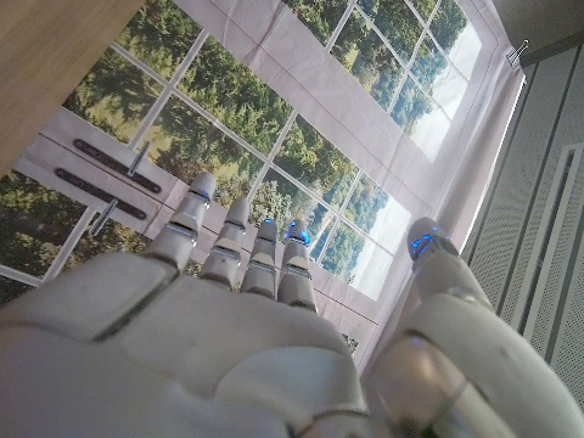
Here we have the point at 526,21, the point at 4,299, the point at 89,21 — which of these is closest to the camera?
the point at 89,21

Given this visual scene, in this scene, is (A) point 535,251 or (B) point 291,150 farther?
(A) point 535,251

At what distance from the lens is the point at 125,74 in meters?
0.43

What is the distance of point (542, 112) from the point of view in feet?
4.73

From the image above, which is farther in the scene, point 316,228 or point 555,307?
point 555,307

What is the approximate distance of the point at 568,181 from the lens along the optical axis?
1170mm

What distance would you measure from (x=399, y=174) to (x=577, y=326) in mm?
906

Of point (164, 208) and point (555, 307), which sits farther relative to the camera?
point (555, 307)

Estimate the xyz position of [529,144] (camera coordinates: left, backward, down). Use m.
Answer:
(-1.264, -1.404, -0.365)

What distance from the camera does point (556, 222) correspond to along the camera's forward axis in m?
1.13

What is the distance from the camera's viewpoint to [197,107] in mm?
471

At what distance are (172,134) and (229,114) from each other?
4.03 inches

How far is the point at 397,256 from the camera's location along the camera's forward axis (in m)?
0.67

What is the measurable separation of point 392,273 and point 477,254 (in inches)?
37.72

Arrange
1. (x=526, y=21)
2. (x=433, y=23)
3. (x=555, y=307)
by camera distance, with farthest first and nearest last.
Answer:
(x=526, y=21) > (x=555, y=307) > (x=433, y=23)

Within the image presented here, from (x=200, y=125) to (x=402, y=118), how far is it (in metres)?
0.47

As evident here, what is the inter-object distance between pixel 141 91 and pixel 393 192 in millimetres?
544

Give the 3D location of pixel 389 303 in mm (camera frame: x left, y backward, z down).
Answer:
(-247, -666, 197)

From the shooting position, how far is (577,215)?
1081 mm

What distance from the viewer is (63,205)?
396mm

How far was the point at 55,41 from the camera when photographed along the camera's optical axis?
0.31 meters

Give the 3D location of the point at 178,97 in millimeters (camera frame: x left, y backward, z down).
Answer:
(184, -458, -182)

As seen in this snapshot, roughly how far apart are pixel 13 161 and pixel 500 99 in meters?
1.12
